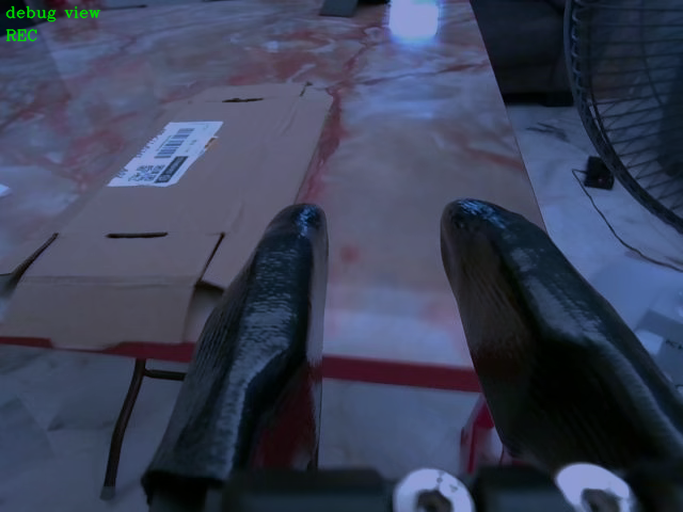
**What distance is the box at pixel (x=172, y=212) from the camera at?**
257 millimetres

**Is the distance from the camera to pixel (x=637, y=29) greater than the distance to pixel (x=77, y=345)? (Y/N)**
Y

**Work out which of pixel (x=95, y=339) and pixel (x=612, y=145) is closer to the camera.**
pixel (x=95, y=339)

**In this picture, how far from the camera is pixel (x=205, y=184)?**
282 millimetres

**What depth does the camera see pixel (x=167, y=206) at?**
263 millimetres

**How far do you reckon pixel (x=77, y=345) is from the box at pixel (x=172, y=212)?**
92 millimetres

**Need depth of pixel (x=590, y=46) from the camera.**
278 millimetres

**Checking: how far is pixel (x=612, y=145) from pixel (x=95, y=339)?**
335 millimetres

